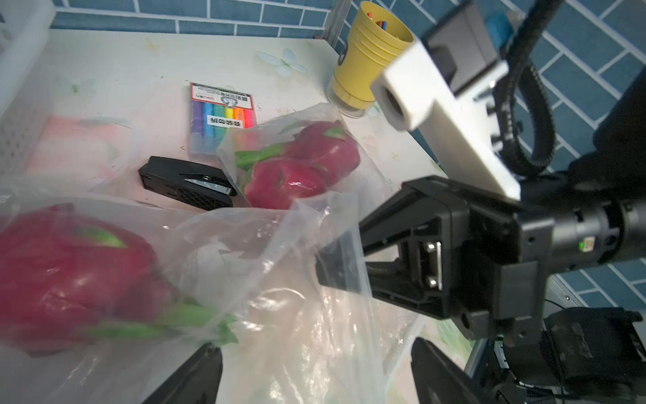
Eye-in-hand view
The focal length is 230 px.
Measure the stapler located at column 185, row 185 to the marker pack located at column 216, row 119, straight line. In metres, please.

0.13

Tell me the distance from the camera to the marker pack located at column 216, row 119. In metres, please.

0.33

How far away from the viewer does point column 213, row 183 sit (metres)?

0.26

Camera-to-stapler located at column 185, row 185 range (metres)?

0.25

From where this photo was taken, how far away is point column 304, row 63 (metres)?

0.53

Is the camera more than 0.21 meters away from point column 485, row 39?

no

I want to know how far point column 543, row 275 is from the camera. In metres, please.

0.10

